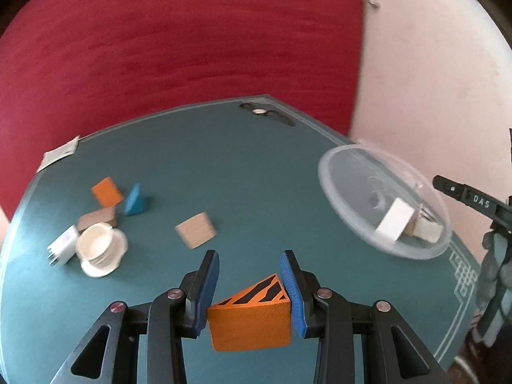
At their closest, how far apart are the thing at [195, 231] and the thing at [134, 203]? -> 6.7 cm
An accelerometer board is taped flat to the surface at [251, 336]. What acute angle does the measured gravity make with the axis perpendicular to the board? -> 47°
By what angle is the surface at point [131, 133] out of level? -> 0°
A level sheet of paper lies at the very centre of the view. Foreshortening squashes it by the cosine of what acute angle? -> 49°
